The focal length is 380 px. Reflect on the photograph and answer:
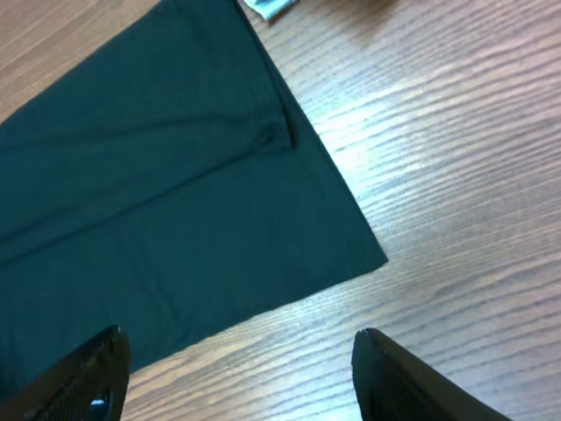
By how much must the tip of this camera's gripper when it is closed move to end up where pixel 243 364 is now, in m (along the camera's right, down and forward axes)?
(-0.024, 0.108, 0.254)

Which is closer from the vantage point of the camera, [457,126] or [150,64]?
[457,126]

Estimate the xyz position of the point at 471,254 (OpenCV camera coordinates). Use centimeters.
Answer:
(14.7, 3.4, 31.0)

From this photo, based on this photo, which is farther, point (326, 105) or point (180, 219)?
point (180, 219)

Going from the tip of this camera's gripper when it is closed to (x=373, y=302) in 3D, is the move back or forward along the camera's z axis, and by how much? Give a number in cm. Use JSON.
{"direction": "forward", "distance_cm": 23.1}

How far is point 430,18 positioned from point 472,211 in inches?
6.20

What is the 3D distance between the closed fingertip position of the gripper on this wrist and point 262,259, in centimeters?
25.0

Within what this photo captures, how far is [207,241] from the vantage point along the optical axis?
355 millimetres

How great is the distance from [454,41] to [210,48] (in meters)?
0.208

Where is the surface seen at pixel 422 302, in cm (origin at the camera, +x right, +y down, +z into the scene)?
(11.3, 7.4, 31.7)

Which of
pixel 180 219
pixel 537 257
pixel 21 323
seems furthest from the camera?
pixel 21 323

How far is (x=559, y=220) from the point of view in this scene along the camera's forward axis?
0.298 m

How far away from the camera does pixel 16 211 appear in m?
0.401

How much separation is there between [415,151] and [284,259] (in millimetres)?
140

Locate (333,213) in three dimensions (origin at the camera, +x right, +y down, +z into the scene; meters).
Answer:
(0.044, 0.002, 0.331)

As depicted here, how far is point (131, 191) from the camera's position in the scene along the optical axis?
14.63 inches

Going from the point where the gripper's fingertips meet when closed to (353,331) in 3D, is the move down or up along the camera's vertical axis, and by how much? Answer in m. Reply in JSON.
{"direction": "down", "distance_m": 0.068}

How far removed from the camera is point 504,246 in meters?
0.305

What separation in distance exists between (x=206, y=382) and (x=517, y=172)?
31.9cm

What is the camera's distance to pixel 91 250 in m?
0.382

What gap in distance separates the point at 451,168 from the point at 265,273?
175 mm

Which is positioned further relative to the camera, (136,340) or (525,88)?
(136,340)

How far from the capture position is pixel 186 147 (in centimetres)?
36.0

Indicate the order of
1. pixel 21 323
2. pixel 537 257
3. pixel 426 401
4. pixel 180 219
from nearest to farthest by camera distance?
pixel 426 401 < pixel 537 257 < pixel 180 219 < pixel 21 323

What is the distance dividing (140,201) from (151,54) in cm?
14.9

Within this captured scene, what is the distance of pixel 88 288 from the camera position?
0.383m

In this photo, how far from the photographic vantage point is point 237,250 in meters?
0.349
